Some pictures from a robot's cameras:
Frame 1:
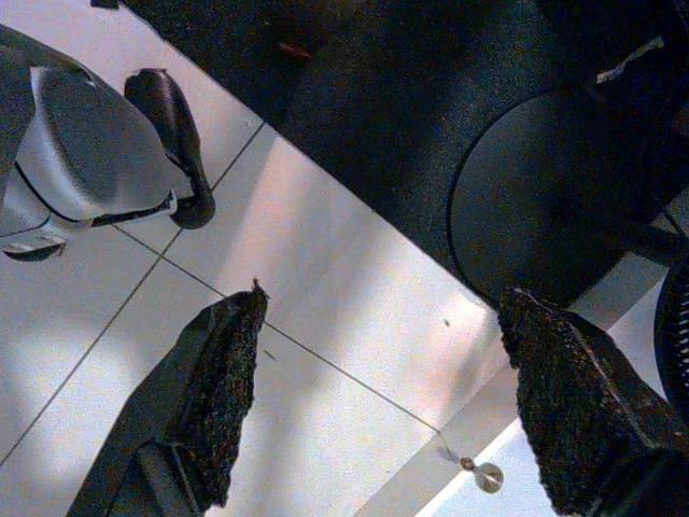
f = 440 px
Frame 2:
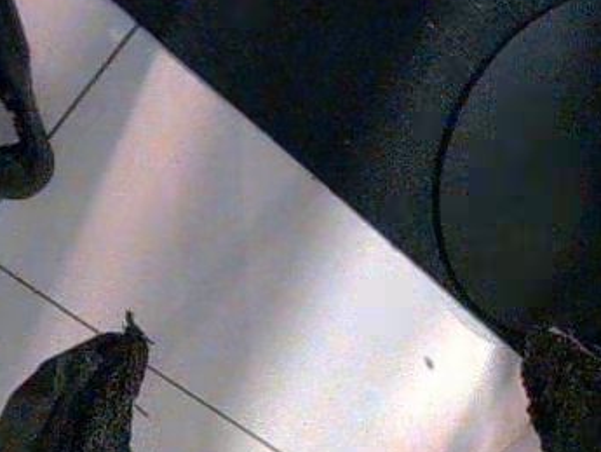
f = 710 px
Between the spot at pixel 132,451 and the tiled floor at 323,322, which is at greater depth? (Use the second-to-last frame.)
the tiled floor at 323,322
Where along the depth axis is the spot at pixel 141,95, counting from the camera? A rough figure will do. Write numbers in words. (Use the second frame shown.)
twenty-four inches
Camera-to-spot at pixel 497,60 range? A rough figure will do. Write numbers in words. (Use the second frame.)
twenty-six inches
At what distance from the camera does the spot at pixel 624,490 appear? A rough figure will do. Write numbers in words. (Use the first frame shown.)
three inches
